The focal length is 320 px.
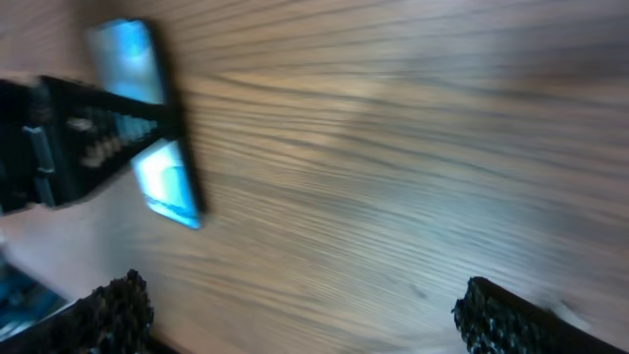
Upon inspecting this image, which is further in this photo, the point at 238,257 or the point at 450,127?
the point at 238,257

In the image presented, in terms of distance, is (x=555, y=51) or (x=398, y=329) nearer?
(x=555, y=51)

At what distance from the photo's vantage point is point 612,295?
0.464ft

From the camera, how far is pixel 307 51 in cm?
16.5

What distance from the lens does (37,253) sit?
57.4 cm

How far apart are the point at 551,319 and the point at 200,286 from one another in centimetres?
31.5

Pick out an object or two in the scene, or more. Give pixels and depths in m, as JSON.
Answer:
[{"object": "phone", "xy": [169, 183], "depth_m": 0.251}]

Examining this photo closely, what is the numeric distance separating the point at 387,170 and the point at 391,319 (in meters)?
0.108

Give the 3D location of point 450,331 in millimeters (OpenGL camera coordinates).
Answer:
(85, -95, -193)

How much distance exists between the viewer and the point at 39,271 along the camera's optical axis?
62.6 centimetres

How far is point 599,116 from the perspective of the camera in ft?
0.390

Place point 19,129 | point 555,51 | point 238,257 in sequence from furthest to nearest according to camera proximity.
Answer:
1. point 238,257
2. point 19,129
3. point 555,51

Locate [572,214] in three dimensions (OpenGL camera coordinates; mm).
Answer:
(113, -17, -136)

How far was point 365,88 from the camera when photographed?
0.158 m

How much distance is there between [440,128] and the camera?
14.9cm

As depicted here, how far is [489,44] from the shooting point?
0.415 ft

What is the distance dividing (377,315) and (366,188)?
3.80 inches

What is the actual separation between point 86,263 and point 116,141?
1.248 ft
